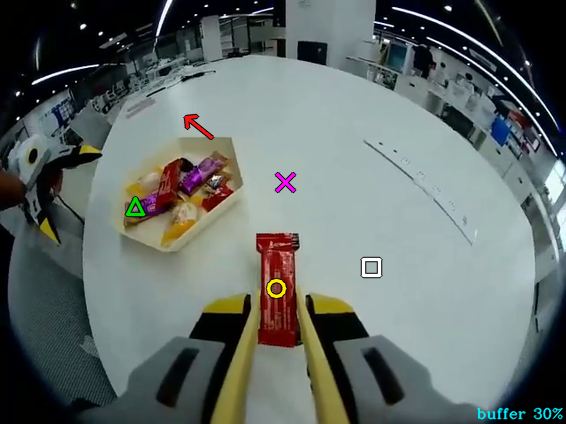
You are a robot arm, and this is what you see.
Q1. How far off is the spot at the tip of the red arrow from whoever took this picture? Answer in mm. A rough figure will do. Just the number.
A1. 408

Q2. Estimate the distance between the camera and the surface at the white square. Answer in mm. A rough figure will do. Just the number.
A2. 187

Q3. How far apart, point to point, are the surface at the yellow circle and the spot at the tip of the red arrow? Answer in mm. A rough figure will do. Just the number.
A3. 487

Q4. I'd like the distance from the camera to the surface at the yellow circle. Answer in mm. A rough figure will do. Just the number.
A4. 133

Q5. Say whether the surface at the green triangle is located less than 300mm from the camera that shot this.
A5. yes

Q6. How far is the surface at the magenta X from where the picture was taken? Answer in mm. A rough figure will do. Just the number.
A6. 260

